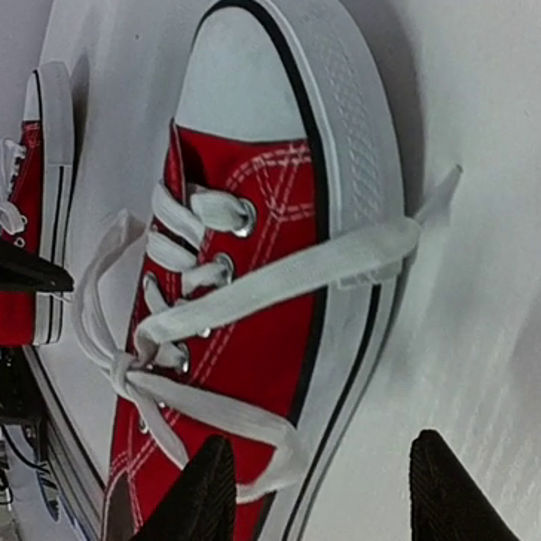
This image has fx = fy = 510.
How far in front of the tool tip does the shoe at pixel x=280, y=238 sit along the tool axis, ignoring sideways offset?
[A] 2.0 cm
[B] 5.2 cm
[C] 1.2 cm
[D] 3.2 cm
B
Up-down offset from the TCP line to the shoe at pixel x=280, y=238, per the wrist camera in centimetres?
1.9 cm up
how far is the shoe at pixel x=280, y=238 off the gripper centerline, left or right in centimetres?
1.3 cm to the left
